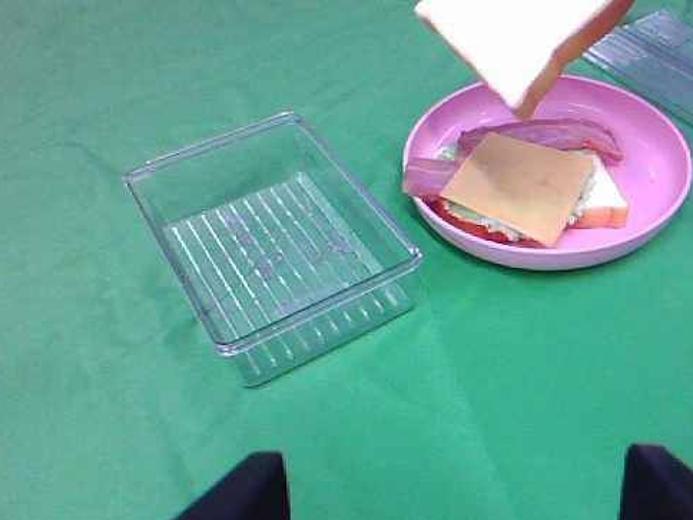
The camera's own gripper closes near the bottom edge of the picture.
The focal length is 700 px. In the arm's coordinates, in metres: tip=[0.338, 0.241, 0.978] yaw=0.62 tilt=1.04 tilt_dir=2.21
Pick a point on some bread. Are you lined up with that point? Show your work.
Bread: pixel (519, 43)
Going straight down, the gripper lands: below the image
Error right in the image: about 0.036 m
Error up in the image: about 0.301 m
Image right, in the arm's axes = (cos(yaw), sin(yaw)) = (cos(0.62), sin(0.62)) = (0.814, 0.581)
Image up, in the arm's axes = (-sin(yaw), cos(yaw)) = (-0.581, 0.814)
Move = error right * image right + error up * image up = 0.036 * (0.814, 0.581) + 0.301 * (-0.581, 0.814) = (-0.146, 0.266) m
Target = tip + move = (0.338, 0.241) + (-0.146, 0.266) = (0.192, 0.507) m
Length of the move = sqrt((-0.146)^2 + 0.266^2) = 0.303 m
Lined up (within 0.02 m)? 0.303 >= 0.02, so no
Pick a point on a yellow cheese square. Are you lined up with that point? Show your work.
Yellow cheese square: pixel (526, 185)
Going straight down, the gripper lands: below the image
Error right in the image: about 0.051 m
Error up in the image: about 0.330 m
Image right, in the arm's axes = (cos(yaw), sin(yaw)) = (cos(0.62), sin(0.62)) = (0.814, 0.581)
Image up, in the arm's axes = (-sin(yaw), cos(yaw)) = (-0.581, 0.814)
Move = error right * image right + error up * image up = 0.051 * (0.814, 0.581) + 0.330 * (-0.581, 0.814) = (-0.150, 0.298) m
Target = tip + move = (0.338, 0.241) + (-0.150, 0.298) = (0.188, 0.539) m
Length of the move = sqrt((-0.150)^2 + 0.298^2) = 0.334 m
Lined up (within 0.02 m)? 0.334 >= 0.02, so no
